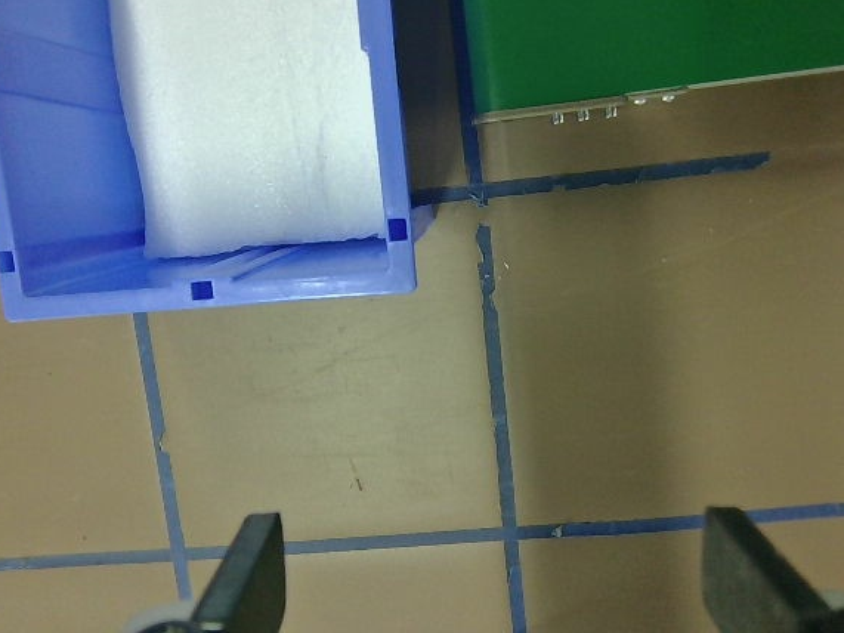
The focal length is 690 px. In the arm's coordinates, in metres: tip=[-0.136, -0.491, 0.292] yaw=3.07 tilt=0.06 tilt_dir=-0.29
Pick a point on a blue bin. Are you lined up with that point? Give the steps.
Blue bin: at (56, 158)
Going straight down, the gripper lands at: (481, 321)
Gap right in the picture ≈ -0.221 m
Gap up in the picture ≈ 0.105 m
Picture right, in the arm's axes = (cos(yaw), sin(yaw)) = (cos(3.07), sin(3.07)) = (-0.997, 0.072)
Picture up, in the arm's axes = (-sin(yaw), cos(yaw)) = (-0.072, -0.997)
Move = gap right × picture right + gap up × picture up = -0.221 × (-0.997, 0.072) + 0.105 × (-0.072, -0.997) = (0.213, -0.121) m
Target = tip + move = (-0.136, -0.491) + (0.213, -0.121) = (0.077, -0.612) m
Length of the move = √(0.213² + (-0.121)²) = 0.245 m
Lined up (within 0.02 m)? 0.245 ≥ 0.02, so no
